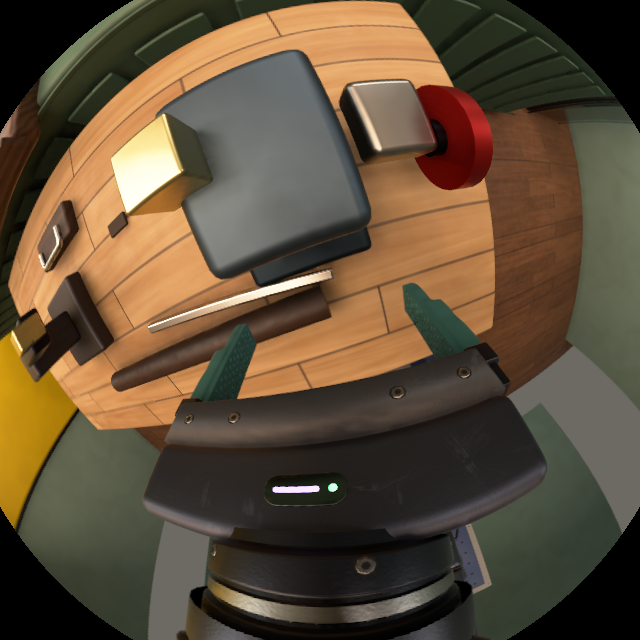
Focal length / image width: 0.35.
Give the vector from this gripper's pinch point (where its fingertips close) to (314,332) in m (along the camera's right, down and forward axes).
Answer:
(-0.011, 0.020, 0.168)

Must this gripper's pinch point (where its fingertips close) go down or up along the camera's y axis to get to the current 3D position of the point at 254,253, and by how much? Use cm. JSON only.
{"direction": "up", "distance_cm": 3.6}

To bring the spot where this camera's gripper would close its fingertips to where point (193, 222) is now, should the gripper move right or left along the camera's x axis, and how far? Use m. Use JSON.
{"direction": "left", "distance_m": 0.078}

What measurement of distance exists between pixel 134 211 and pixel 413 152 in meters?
0.182

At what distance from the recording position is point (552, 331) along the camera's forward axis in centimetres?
153.3

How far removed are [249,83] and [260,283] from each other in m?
0.196

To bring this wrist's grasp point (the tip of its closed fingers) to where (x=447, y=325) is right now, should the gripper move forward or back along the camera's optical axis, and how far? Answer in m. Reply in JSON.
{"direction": "back", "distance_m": 0.062}

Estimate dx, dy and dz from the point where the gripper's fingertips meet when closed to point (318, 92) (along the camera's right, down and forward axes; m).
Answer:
(-0.004, -0.125, -0.074)

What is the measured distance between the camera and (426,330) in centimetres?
11.0

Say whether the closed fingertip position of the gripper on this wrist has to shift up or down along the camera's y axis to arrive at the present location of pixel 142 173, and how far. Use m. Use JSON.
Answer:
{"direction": "up", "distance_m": 0.064}

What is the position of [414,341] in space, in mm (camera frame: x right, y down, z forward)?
(154, 35, 342)

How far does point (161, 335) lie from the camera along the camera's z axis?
30.5cm

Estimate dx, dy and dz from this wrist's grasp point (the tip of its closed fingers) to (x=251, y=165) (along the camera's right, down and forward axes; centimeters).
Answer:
(-4.0, -8.1, -5.6)

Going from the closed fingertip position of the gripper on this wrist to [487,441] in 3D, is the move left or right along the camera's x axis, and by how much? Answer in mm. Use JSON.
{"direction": "right", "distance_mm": 33}

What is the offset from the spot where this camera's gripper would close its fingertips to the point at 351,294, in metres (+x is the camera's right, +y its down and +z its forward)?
(0.039, -0.032, 0.145)

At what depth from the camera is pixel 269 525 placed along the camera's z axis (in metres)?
0.032

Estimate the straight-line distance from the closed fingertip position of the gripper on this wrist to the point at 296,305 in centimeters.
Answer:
11.2

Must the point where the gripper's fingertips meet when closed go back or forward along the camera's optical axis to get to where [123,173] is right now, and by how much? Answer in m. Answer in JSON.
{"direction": "back", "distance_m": 0.092}

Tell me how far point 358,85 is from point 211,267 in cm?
16.6

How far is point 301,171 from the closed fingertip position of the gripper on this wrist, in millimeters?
94
